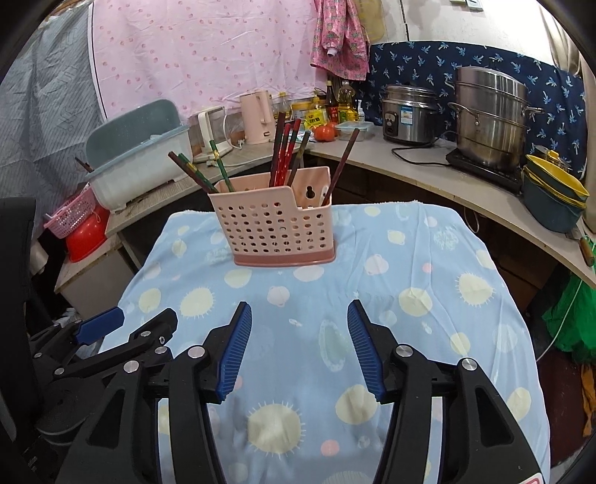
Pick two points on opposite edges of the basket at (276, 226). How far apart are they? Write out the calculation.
Physical size ≈ 15.8 cm
Edges: (268, 173), (278, 266)
Apparent size = √((278 - 268)² + (266 - 173)²) = 94 px
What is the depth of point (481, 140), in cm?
47.8
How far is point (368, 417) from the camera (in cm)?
19.2
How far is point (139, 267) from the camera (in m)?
0.667
